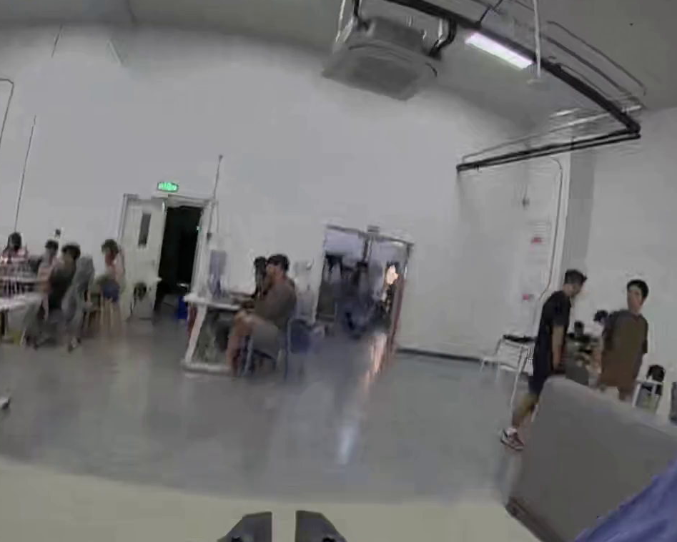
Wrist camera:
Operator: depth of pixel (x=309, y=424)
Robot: 3.197 m
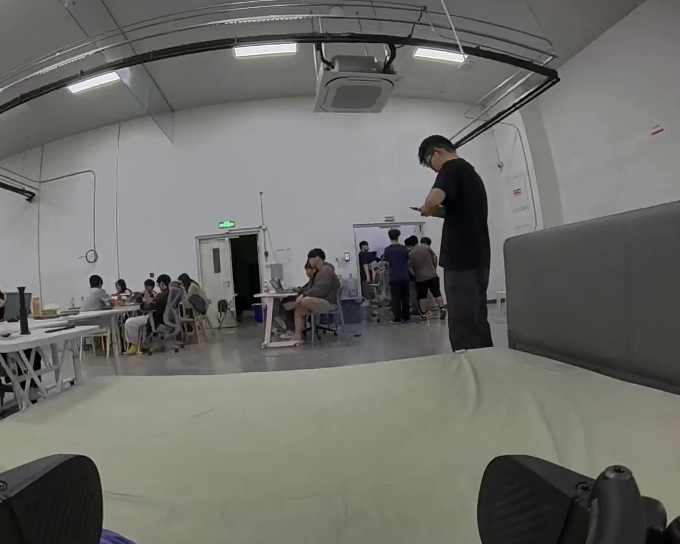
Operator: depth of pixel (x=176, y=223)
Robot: 6.800 m
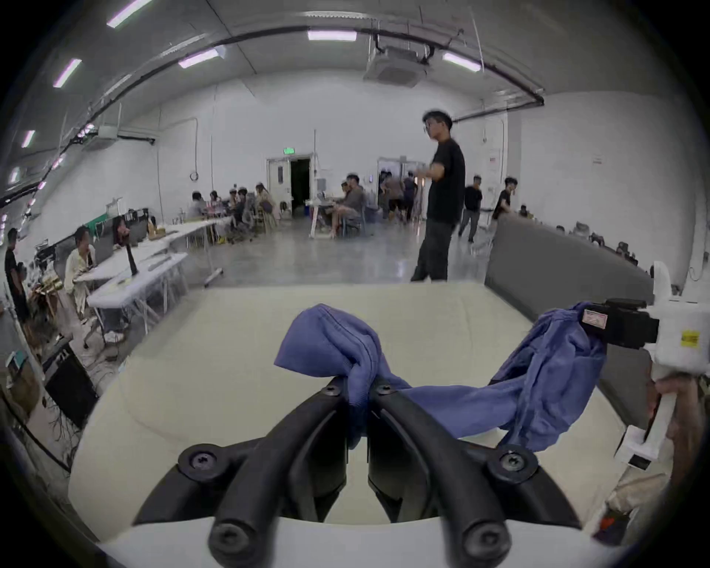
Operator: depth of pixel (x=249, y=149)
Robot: 5.213 m
